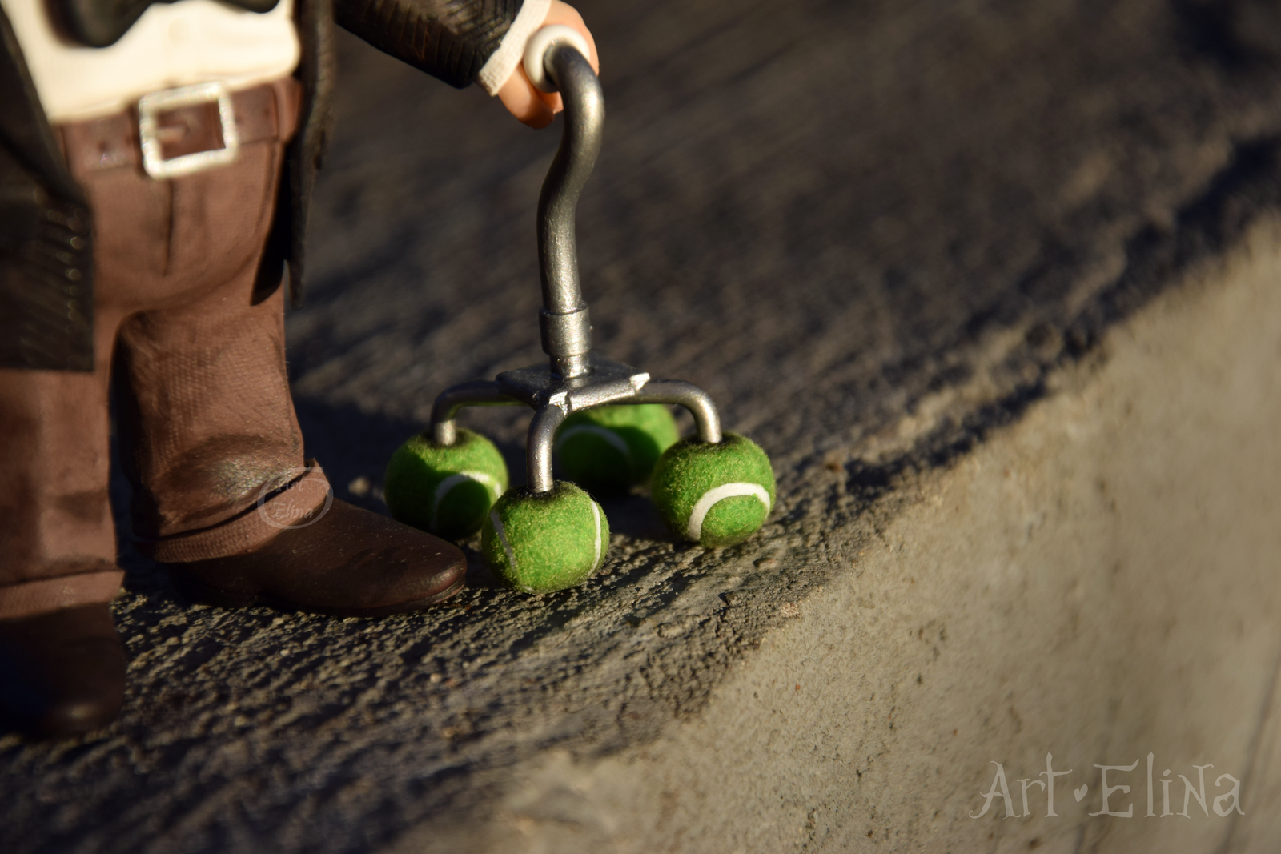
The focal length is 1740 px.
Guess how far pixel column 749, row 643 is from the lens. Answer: Around 19.0 cm
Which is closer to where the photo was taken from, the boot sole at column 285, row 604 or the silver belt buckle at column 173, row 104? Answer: The silver belt buckle
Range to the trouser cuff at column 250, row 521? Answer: Around 19.1 cm
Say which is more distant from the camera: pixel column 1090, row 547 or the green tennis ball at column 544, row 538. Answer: Pixel column 1090, row 547
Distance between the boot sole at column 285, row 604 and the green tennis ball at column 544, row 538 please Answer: Around 3.1 cm
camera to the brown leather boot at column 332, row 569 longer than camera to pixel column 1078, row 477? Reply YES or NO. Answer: NO
